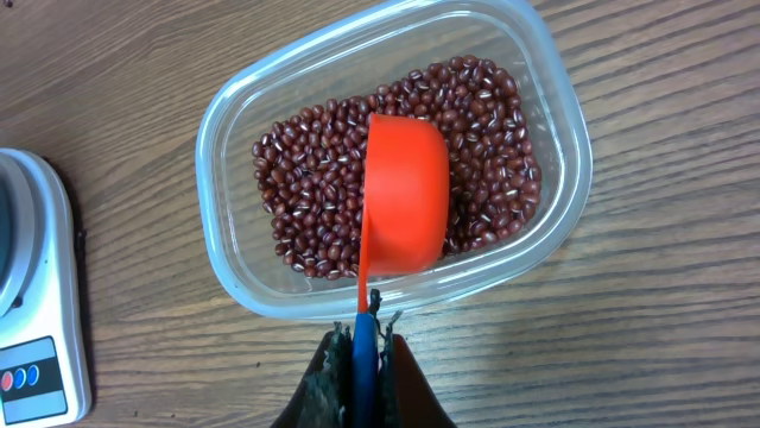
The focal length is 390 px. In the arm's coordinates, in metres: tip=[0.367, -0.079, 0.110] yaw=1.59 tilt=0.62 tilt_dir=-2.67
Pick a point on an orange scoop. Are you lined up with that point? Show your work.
Orange scoop: at (405, 214)
Where the gripper would land if lowered straight down: (444, 302)
Gap right in the picture ≈ 0.001 m
Gap up in the picture ≈ 0.037 m
Picture right, in the arm's axes = (cos(yaw), sin(yaw)) = (cos(1.59), sin(1.59)) = (-0.019, 1.000)
Picture up, in the arm's axes = (-sin(yaw), cos(yaw)) = (-1.000, -0.019)
Move = gap right × picture right + gap up × picture up = 0.001 × (-0.019, 1.000) + 0.037 × (-1.000, -0.019) = (-0.037, 0.000) m
Goal = tip + move = (0.367, -0.079) + (-0.037, 0.000) = (0.330, -0.079) m
Length of the move = √((-0.037)² + 0.000²) = 0.037 m
Lined up (within 0.02 m)? 0.037 ≥ 0.02, so no
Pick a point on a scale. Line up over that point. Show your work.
Scale: at (45, 396)
Where the gripper would land if lowered straight down: (444, 302)
Gap right in the picture ≈ -0.284 m
Gap up in the picture ≈ -0.077 m
Picture right, in the arm's axes = (cos(yaw), sin(yaw)) = (cos(1.59), sin(1.59)) = (-0.019, 1.000)
Picture up, in the arm's axes = (-sin(yaw), cos(yaw)) = (-1.000, -0.019)
Move = gap right × picture right + gap up × picture up = -0.284 × (-0.019, 1.000) + (-0.077) × (-1.000, -0.019) = (0.082, -0.283) m
Goal = tip + move = (0.367, -0.079) + (0.082, -0.283) = (0.449, -0.362) m
Length of the move = √(0.082² + (-0.283)²) = 0.295 m
Lined up before the move (within 0.02 m)? 0.295 ≥ 0.02, so no
